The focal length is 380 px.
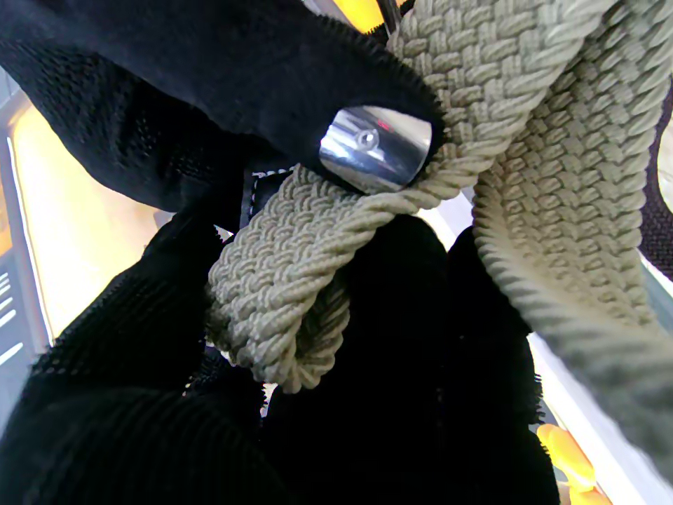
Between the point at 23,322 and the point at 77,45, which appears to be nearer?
the point at 77,45

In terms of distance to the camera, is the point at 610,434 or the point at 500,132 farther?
the point at 610,434

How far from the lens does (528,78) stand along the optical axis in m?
0.071

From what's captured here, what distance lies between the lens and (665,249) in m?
0.277

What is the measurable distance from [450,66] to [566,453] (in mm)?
383

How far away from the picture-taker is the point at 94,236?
0.528 m

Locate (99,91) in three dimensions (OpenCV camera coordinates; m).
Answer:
(-0.052, -0.035, 0.079)

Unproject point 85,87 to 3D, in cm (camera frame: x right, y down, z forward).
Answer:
(-5.5, -3.6, 7.9)

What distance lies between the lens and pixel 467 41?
0.238 feet

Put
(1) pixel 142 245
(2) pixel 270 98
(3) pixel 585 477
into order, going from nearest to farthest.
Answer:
1. (2) pixel 270 98
2. (3) pixel 585 477
3. (1) pixel 142 245

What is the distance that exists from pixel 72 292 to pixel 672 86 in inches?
25.36

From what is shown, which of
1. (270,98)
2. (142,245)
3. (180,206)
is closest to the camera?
(270,98)

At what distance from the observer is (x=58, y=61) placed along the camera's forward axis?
0.074 m

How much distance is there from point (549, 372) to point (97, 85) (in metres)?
0.400

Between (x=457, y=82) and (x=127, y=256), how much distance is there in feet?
1.737

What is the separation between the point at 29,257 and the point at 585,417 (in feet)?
2.438

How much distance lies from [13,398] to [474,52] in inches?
27.30

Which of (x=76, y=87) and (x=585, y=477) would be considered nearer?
(x=76, y=87)

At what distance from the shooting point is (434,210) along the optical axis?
1.369ft

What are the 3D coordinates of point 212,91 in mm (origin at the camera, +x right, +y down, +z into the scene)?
(-20, -25, 60)

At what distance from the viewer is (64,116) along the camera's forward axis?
86 mm

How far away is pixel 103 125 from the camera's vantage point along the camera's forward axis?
0.281 feet

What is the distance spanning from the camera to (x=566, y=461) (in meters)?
0.341
